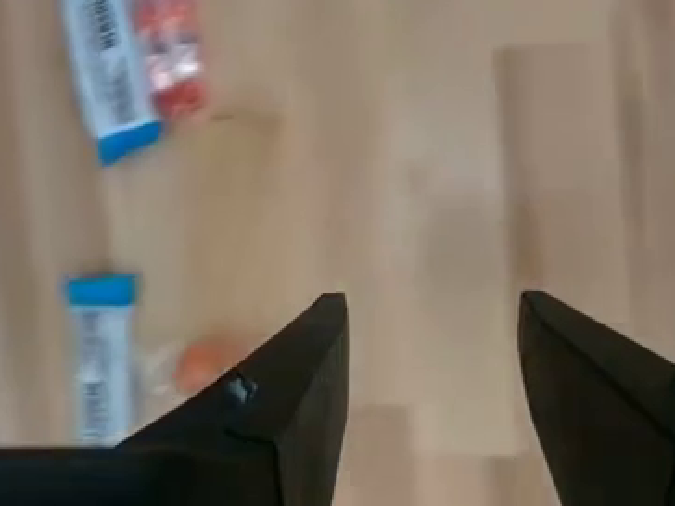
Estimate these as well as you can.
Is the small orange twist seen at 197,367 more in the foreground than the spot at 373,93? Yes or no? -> No
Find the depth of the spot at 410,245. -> ~23.6 centimeters
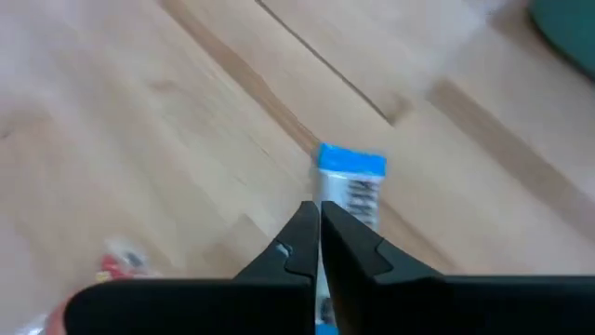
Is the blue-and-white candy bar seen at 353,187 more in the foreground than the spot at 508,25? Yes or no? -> Yes
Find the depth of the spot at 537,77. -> ~16.7 centimeters
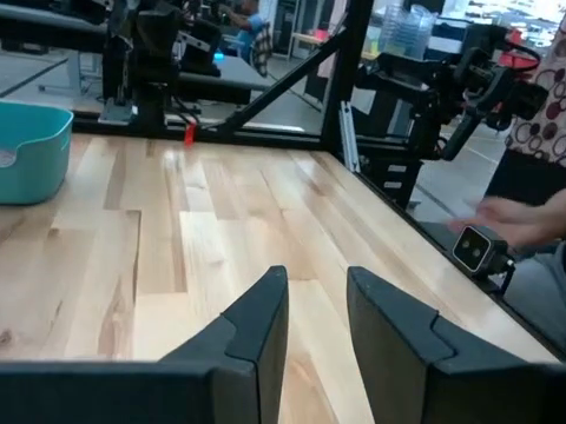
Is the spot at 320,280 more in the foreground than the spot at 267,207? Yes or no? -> Yes
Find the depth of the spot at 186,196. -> ~51.0 centimeters
